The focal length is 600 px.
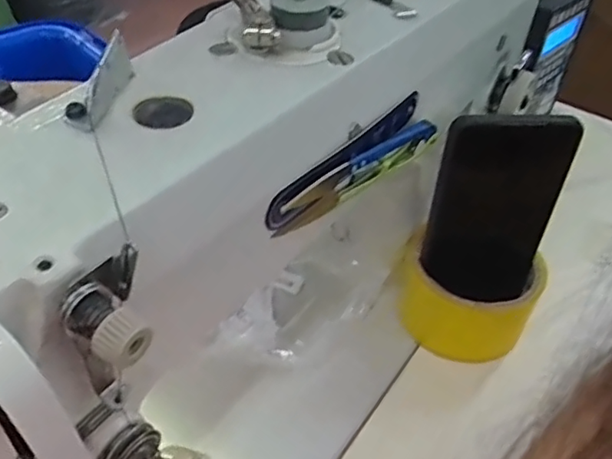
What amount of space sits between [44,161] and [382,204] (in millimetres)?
255

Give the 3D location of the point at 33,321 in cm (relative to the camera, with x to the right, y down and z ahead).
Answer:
(-7.3, 2.5, 16.1)

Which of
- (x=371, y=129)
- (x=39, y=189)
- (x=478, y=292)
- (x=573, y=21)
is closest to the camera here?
(x=39, y=189)

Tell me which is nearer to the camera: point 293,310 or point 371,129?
point 371,129

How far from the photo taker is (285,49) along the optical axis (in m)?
0.251

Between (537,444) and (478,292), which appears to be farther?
(478,292)

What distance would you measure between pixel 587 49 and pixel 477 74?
23.9 centimetres

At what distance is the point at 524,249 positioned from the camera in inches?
17.03

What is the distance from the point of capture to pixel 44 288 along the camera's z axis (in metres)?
0.159

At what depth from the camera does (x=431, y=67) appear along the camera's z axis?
0.384 meters

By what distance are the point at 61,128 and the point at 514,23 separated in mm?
284

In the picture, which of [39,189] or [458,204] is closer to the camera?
[39,189]

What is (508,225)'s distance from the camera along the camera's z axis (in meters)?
0.412

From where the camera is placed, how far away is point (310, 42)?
9.85 inches

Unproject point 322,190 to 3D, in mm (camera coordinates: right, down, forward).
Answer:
(7, -17, 258)

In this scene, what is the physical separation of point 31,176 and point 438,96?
293 millimetres

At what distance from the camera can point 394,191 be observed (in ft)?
1.322

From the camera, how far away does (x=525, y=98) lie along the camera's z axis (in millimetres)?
415

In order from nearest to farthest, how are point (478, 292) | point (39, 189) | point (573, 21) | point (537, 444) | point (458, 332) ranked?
1. point (39, 189)
2. point (537, 444)
3. point (458, 332)
4. point (573, 21)
5. point (478, 292)

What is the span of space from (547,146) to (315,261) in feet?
0.571

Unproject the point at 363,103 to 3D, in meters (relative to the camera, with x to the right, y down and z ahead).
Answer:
(0.039, -0.085, 0.400)

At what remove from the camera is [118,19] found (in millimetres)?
2441
